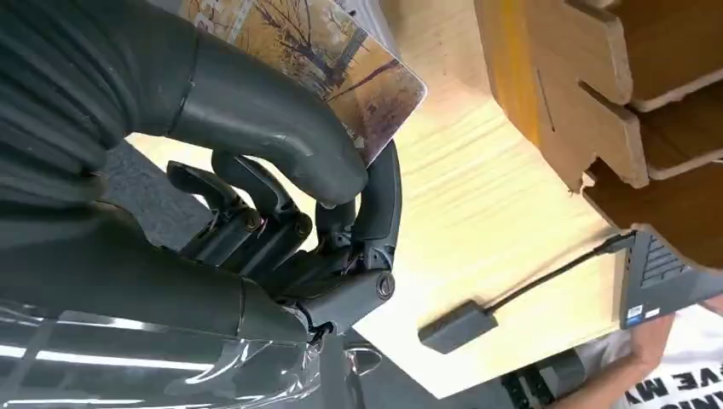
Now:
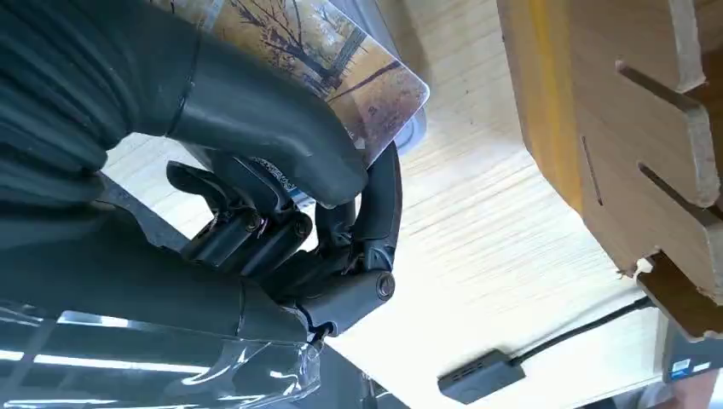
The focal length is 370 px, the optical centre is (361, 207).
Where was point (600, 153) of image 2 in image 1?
[551, 81]
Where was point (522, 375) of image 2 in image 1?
[495, 324]
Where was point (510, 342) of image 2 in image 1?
[484, 292]
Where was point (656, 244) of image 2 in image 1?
[594, 151]
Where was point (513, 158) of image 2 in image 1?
[484, 107]
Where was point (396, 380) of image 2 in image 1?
[380, 333]
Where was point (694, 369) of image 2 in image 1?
[646, 315]
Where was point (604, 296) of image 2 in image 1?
[567, 244]
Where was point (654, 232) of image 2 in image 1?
[591, 140]
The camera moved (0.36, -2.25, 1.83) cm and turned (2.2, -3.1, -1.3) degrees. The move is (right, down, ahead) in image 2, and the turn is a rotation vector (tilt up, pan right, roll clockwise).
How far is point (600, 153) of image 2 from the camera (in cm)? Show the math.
Same point in image 1: (551, 81)
Lens distortion: small
With the camera's turn undone = (551, 81) rotated by (-2.2, 3.1, 1.3) degrees = (577, 98)
Parallax in y = 98 - 153 = -55 px
Pixels from centre = 98 - 207 = -109 px
Depth = (focal length * move down - pixels from centre * move ahead) / parallax = (370 * (-2.25) - (-109) * 1.83) / (-55) = (-832.5 - (-199.47)) / (-55) = -633.03 / (-55) = 11.5 cm
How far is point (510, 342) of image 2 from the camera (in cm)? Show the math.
Same point in image 1: (484, 292)
Lens distortion: small
With the camera's turn undone = (484, 292) rotated by (-2.2, 3.1, 1.3) degrees = (506, 312)
Parallax in y = 312 - 342 = -30 px
Pixels from centre = 312 - 207 = 105 px
Depth = (focal length * move down - pixels from centre * move ahead) / parallax = (370 * (-2.25) - 105 * 1.83) / (-30) = (-832.5 - 192.15) / (-30) = -1024.65 / (-30) = 34.2 cm
